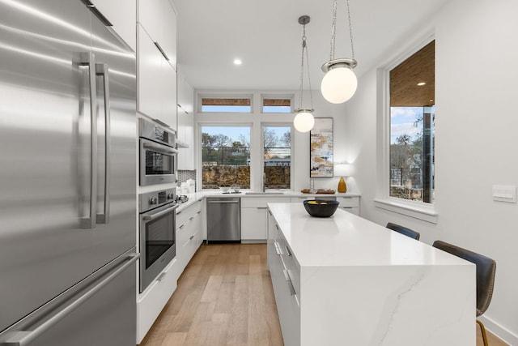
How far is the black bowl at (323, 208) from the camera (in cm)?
237.1
